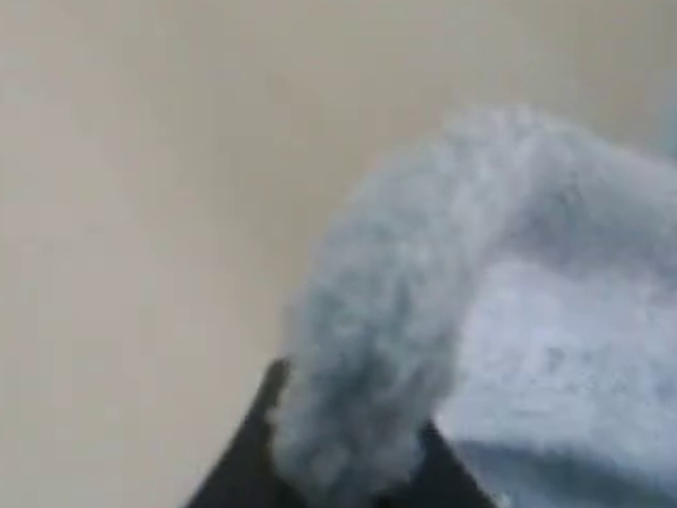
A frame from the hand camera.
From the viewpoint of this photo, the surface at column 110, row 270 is 300 millimeters away.
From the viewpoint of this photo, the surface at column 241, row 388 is 283 millimeters away.
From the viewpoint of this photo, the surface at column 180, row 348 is 289 millimeters away.
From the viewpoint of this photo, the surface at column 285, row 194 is 285 millimeters away.
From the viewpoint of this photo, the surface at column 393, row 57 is 280 millimeters away.
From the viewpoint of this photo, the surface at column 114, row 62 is 308 millimeters away.
